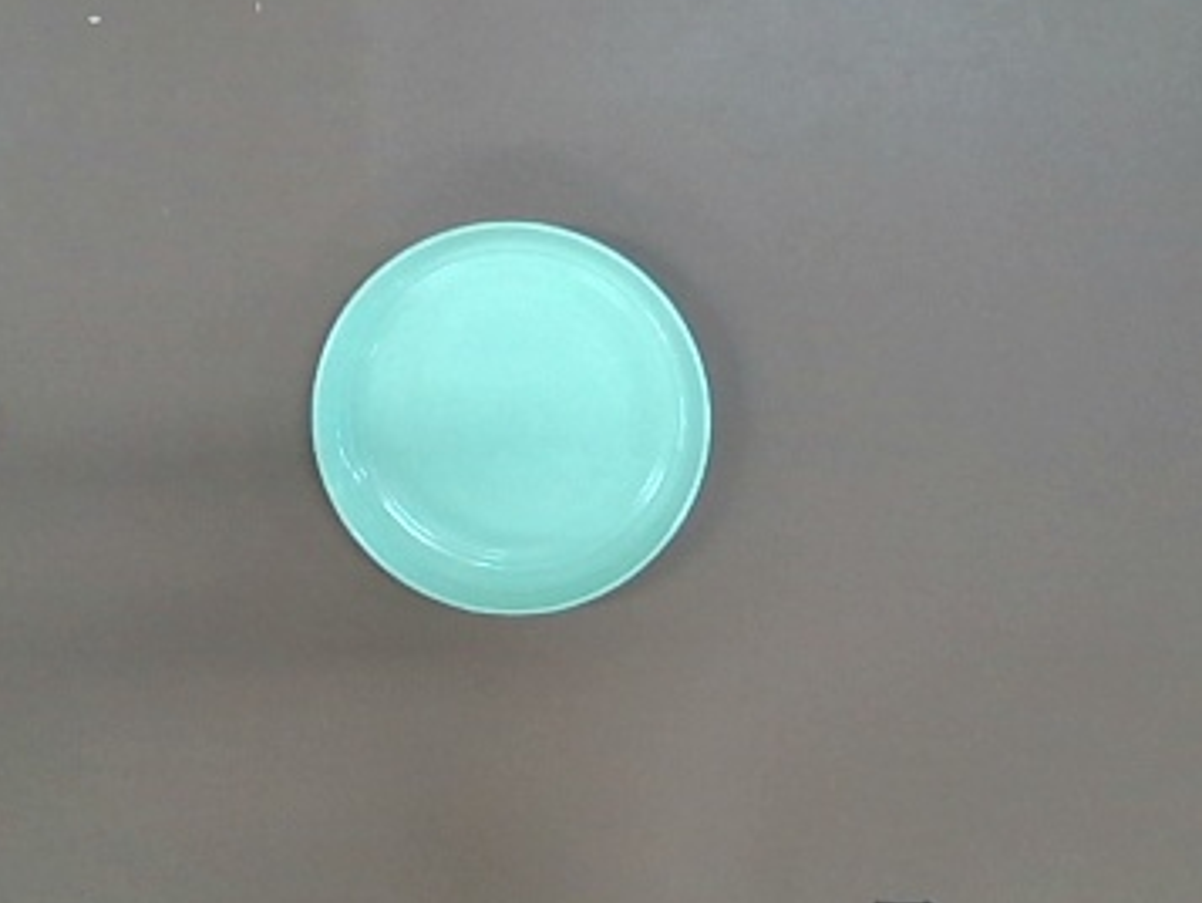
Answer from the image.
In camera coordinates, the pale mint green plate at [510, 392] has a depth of 66.6 centimeters.
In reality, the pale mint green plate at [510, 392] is 19.6 centimeters wide.
